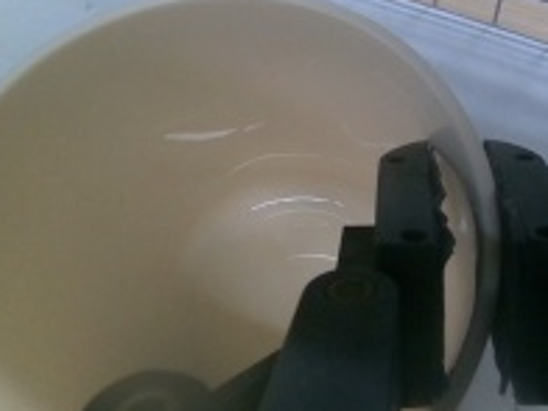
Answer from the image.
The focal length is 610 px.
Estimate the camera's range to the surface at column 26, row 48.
~248 mm
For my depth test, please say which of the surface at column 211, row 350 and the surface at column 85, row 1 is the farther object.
the surface at column 85, row 1
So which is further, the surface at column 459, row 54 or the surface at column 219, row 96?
the surface at column 459, row 54
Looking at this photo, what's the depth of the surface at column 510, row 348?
~76 mm
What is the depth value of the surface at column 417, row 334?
~77 mm
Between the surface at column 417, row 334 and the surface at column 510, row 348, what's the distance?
~13 mm
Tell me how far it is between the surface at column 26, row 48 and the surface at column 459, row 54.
~164 mm
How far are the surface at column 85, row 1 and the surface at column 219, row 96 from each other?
~128 mm
